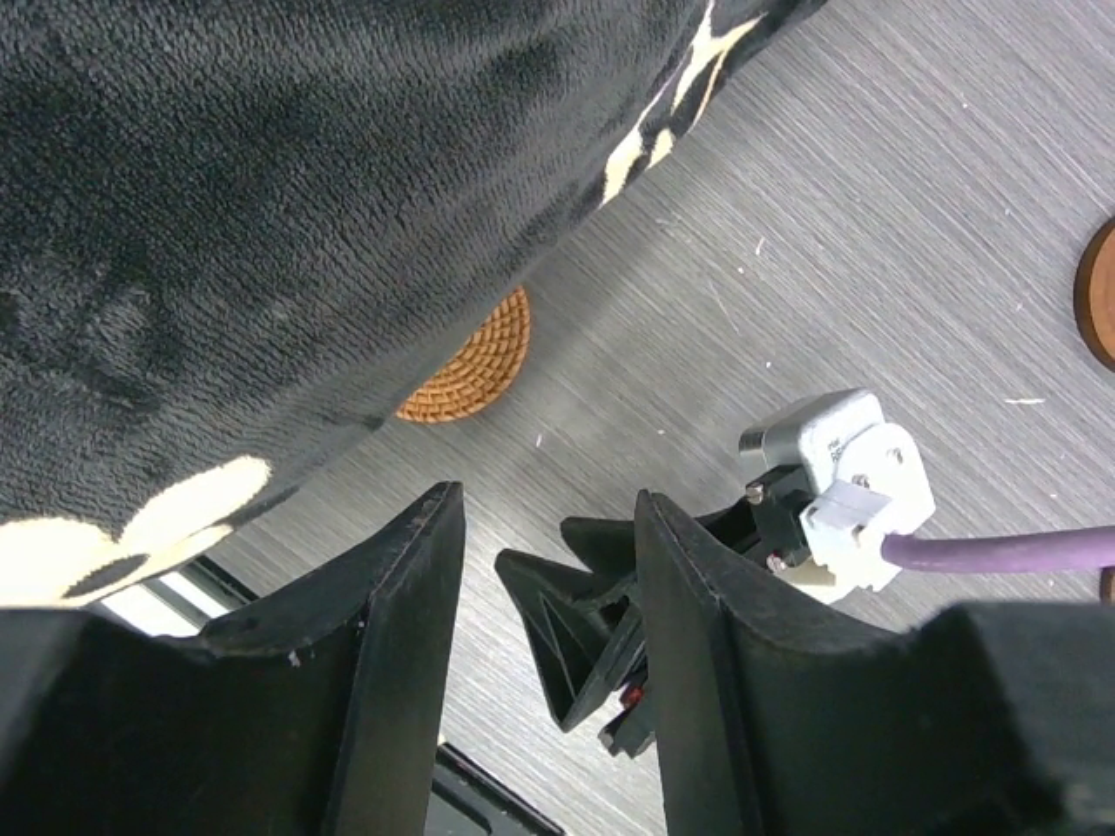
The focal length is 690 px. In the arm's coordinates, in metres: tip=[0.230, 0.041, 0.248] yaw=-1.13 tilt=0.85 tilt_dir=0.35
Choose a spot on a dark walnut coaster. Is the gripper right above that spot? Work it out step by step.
Dark walnut coaster: pixel (1089, 274)
Where the gripper would land: (509, 434)
Error right in the picture ≈ 0.334 m
Error up in the picture ≈ 0.096 m
Picture right, in the arm's axes = (cos(yaw), sin(yaw)) = (cos(-1.13), sin(-1.13)) = (0.427, -0.904)
Picture up, in the arm's axes = (-sin(yaw), cos(yaw)) = (0.904, 0.427)
Move = error right × picture right + error up × picture up = 0.334 × (0.427, -0.904) + 0.096 × (0.904, 0.427) = (0.229, -0.261) m
Goal = tip + move = (0.230, 0.041) + (0.229, -0.261) = (0.459, -0.220) m
Length of the move = √(0.229² + (-0.261)²) = 0.347 m
Lined up (within 0.02 m)? 0.347 ≥ 0.02, so no
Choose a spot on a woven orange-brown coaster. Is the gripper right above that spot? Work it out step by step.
Woven orange-brown coaster: pixel (478, 375)
Where the gripper would land: (509, 434)
Error right in the picture ≈ -0.018 m
Error up in the picture ≈ 0.032 m
Picture right, in the arm's axes = (cos(yaw), sin(yaw)) = (cos(-1.13), sin(-1.13)) = (0.427, -0.904)
Picture up, in the arm's axes = (-sin(yaw), cos(yaw)) = (0.904, 0.427)
Move = error right × picture right + error up × picture up = -0.018 × (0.427, -0.904) + 0.032 × (0.904, 0.427) = (0.021, 0.030) m
Goal = tip + move = (0.230, 0.041) + (0.021, 0.030) = (0.251, 0.071) m
Length of the move = √(0.021² + 0.030²) = 0.037 m
Lined up (within 0.02 m)? 0.037 ≥ 0.02, so no
